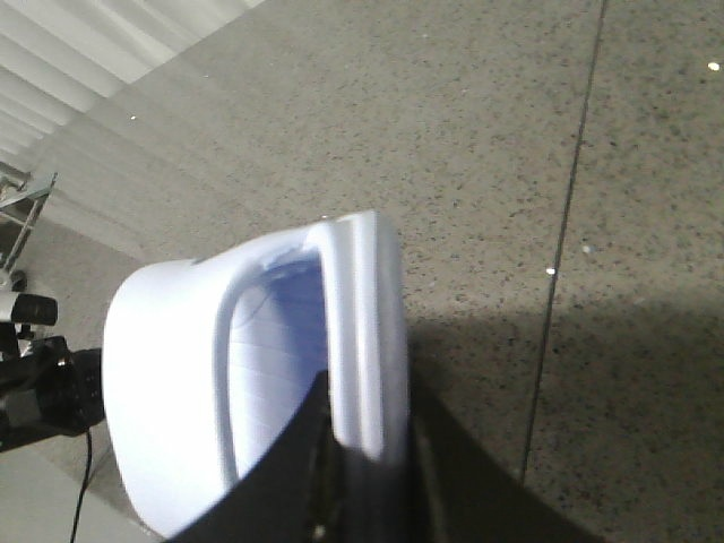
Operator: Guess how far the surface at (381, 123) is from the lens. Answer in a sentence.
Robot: From the lens, the surface at (381, 123) is about 46.0 centimeters away.
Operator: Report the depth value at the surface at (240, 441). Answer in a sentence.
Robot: The range from the camera to the surface at (240, 441) is 20.6 centimeters.
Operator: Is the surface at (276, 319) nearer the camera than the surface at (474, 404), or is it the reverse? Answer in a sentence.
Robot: Between the surface at (276, 319) and the surface at (474, 404), the one that comes first in depth is the surface at (276, 319).
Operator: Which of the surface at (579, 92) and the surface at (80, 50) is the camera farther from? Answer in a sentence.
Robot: Ranking the surface at (579, 92) and the surface at (80, 50) by depth, the farther comes out as the surface at (80, 50).
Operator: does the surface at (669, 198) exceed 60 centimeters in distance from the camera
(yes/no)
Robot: No.
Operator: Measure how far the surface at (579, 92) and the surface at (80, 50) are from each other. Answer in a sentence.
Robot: The surface at (80, 50) lies at a distance from the surface at (579, 92) of about 95.5 centimeters.
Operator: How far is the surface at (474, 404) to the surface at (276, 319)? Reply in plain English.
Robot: Straight-line distance, the surface at (474, 404) to the surface at (276, 319): 15.4 centimeters.
